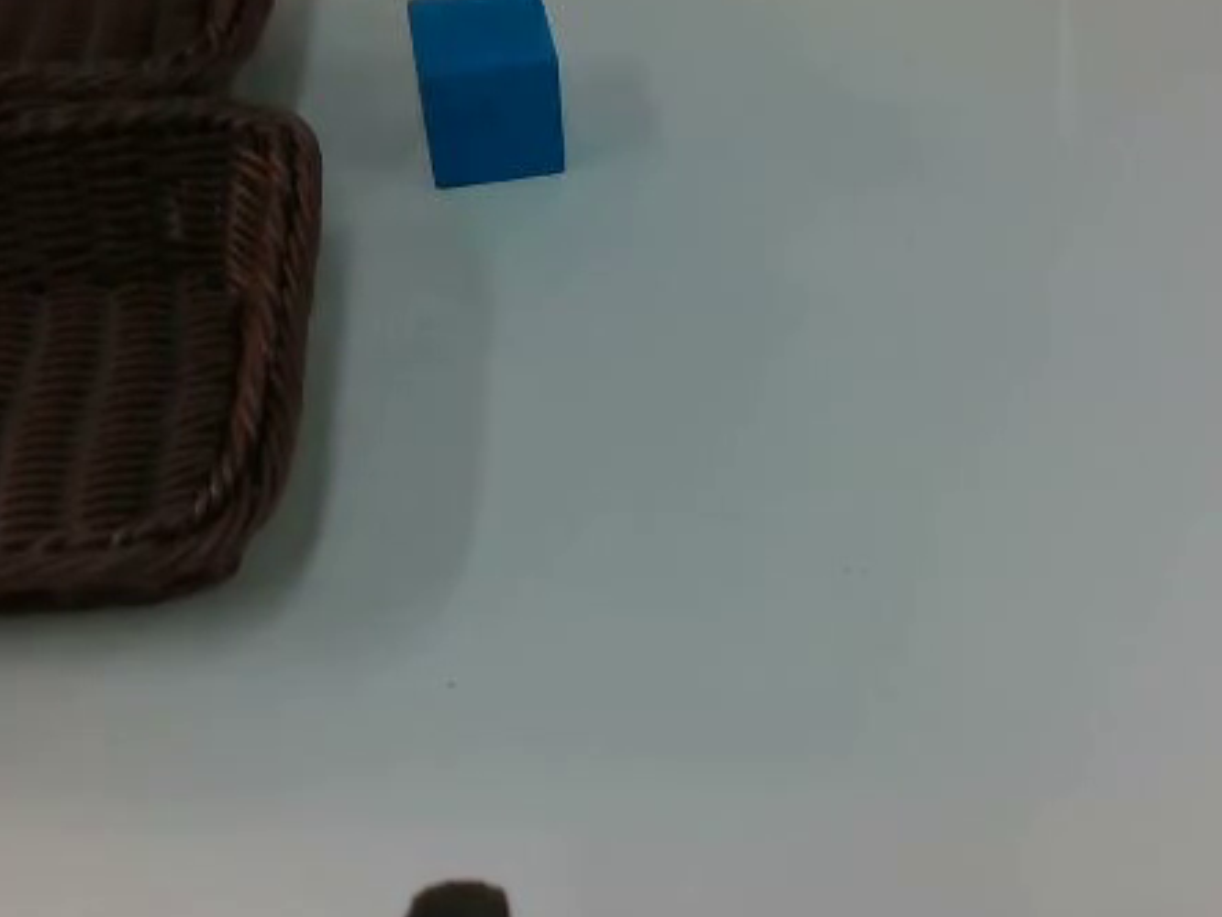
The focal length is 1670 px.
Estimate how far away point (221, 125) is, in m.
0.541
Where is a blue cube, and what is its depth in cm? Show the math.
Position in the image: (485, 83)
Edges: (418, 94), (560, 76)
Apparent span = sqrt((560 - 418)^2 + (94 - 76)^2) = 143 px
Physical span ≈ 5.0 cm
Depth = focal length * physical span / apparent span = 1670 * 5.0 / 143 = 58.4 cm
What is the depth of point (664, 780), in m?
0.449
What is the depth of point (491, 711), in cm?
46.7
